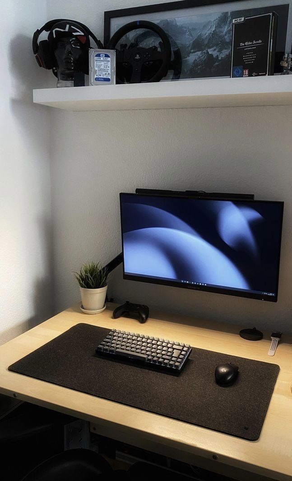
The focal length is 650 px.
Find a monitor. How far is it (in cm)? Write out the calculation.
Location: (203, 244)
Endpoints: (121, 232), (278, 254)
Size in pixels = sqrt((278 - 121)^2 + (254 - 232)^2) = 159 px
Real size ≈ 55.9 cm
Distance = focal length * real size / size in pixels = 650 * 55.9 / 159 = 228.5 cm
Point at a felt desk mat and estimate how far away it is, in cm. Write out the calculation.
Location: (156, 385)
Endpoints: (16, 362), (267, 404)
Size in pixels = sqrt((267 - 16)^2 + (404 - 362)^2) = 254 px
Real size ≈ 77.8 cm
Distance = focal length * real size / size in pixels = 650 * 77.8 / 254 = 199.1 cm
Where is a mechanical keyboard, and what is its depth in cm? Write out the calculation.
Location: (145, 350)
Endpoints: (101, 342), (187, 357)
Size in pixels = sqrt((187 - 101)^2 + (357 - 342)^2) = 87 px
Real size ≈ 28.2 cm
Distance = focal length * real size / size in pixels = 650 * 28.2 / 87 = 210.7 cm
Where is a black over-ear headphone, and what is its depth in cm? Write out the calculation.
Location: (45, 44)
Endpoints: (34, 53), (87, 27)
Size in pixels = sqrt((87 - 34)^2 + (53 - 27)^2) = 59 px
Real size ≈ 21.7 cm
Distance = focal length * real size / size in pixels = 650 * 21.7 / 59 = 239.1 cm
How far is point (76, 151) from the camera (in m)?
2.623
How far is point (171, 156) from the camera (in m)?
2.453
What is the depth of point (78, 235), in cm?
269.4
